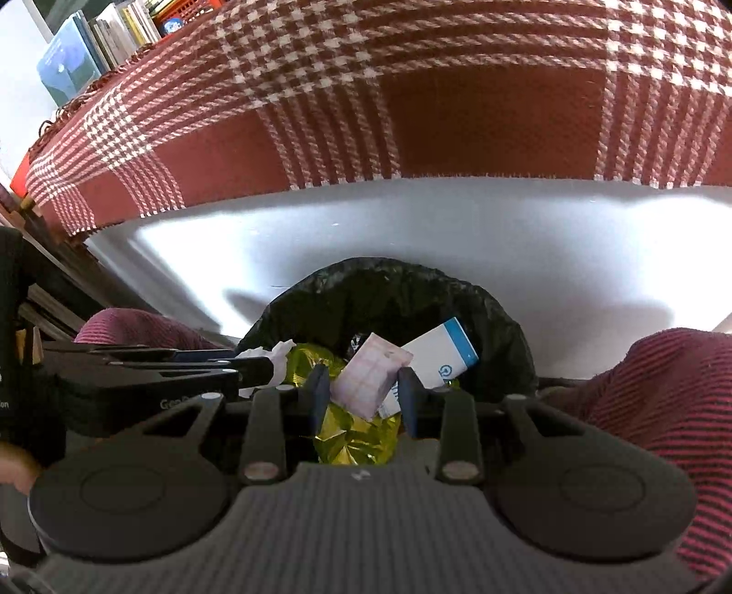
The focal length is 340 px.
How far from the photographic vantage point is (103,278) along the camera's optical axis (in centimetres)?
62.2

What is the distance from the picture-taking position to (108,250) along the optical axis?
0.57 m

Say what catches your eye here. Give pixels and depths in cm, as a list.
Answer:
- small pinkish packet [368, 379]: 15.3 cm

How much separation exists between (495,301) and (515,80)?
19.6cm

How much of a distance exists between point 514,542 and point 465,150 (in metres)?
0.19

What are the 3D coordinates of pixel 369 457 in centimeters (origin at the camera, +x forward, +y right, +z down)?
(30.3, 0.8, 16.1)

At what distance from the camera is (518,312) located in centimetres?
37.0

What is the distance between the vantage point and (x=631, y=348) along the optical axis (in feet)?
0.63

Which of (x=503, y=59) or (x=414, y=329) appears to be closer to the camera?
(x=503, y=59)

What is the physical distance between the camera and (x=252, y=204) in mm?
360

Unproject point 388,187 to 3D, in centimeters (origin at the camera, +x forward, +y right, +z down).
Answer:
(29.1, 2.4, -9.1)

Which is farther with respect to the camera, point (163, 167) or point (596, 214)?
point (163, 167)

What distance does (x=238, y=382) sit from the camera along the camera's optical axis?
166 millimetres

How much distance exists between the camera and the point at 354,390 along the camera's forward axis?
0.493 feet

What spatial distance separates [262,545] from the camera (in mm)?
38

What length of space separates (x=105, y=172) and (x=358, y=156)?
28.6cm

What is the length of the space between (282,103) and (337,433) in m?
0.28

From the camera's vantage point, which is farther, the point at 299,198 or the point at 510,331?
the point at 299,198
